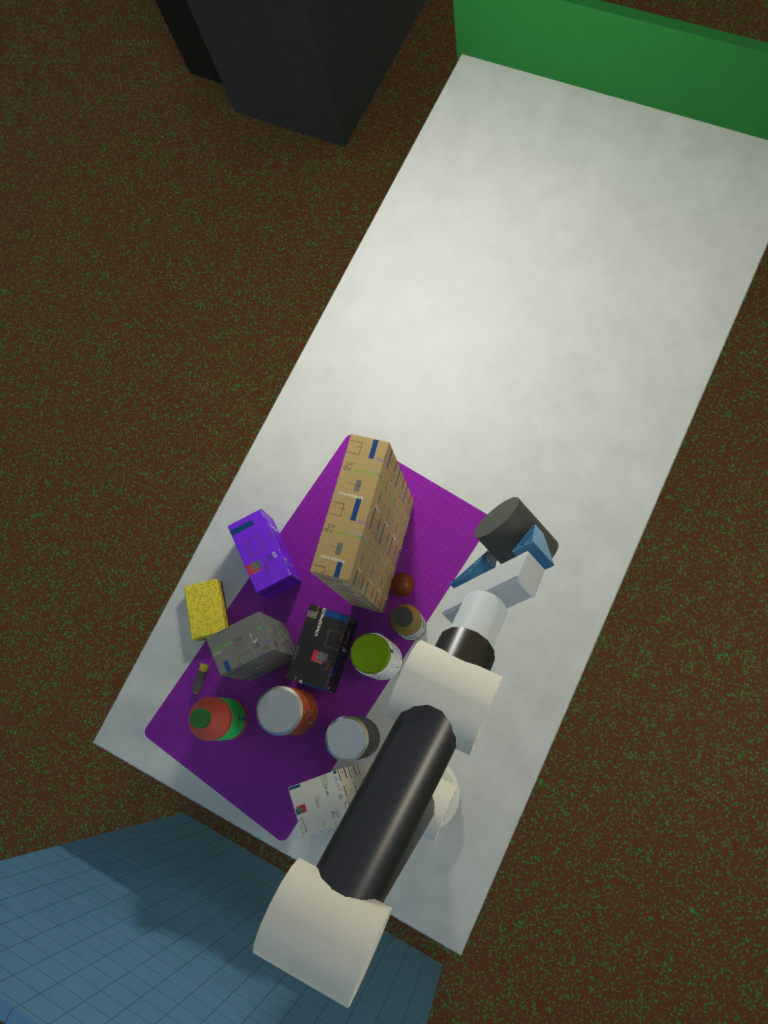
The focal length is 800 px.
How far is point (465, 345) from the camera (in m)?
1.46
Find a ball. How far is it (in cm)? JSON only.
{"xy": [402, 584], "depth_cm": 132.7}
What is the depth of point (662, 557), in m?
1.98
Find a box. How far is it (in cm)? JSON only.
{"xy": [364, 525], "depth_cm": 107.9}
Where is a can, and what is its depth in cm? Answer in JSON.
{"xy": [352, 738], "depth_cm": 119.4}
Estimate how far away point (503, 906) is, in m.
1.83
